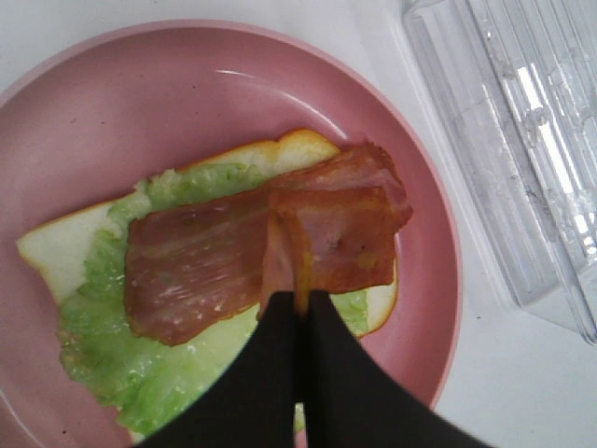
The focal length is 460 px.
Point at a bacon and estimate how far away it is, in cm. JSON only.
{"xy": [198, 257], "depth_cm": 17.0}
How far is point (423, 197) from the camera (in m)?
0.215
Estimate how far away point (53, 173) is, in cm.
18.2
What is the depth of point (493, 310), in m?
0.254
